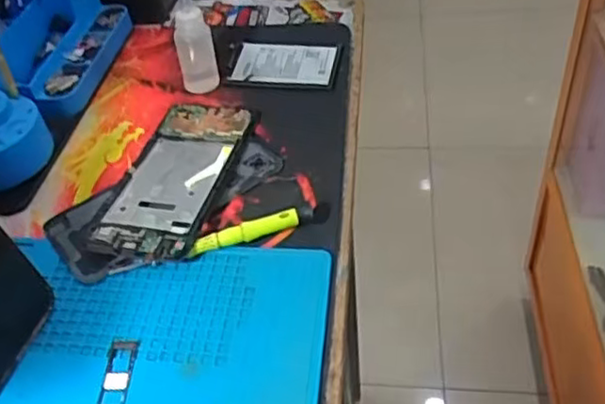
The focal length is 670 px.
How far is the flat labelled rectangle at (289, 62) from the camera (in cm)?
58.1
